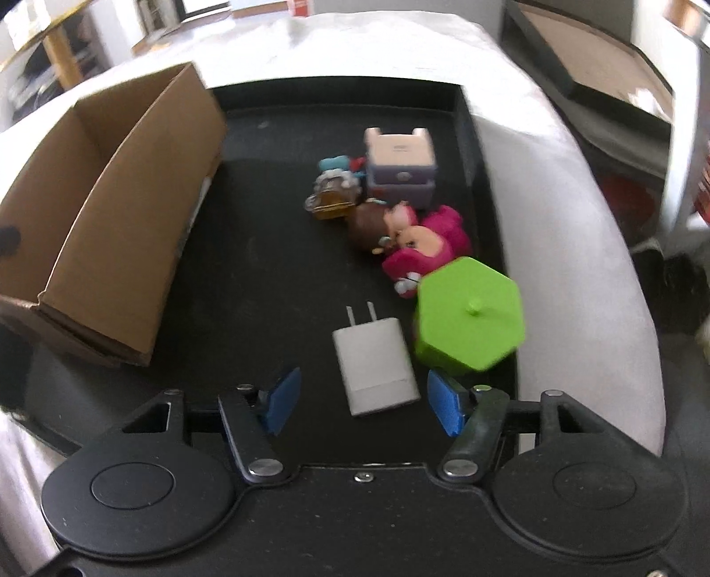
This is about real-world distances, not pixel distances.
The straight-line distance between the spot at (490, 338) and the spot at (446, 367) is 26mm.
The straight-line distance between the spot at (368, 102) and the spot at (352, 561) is 345mm.
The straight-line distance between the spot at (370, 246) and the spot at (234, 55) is 481mm.
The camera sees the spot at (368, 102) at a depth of 293mm.
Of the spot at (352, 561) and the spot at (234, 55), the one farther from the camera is the spot at (234, 55).
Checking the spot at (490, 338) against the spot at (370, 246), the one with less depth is the spot at (490, 338).
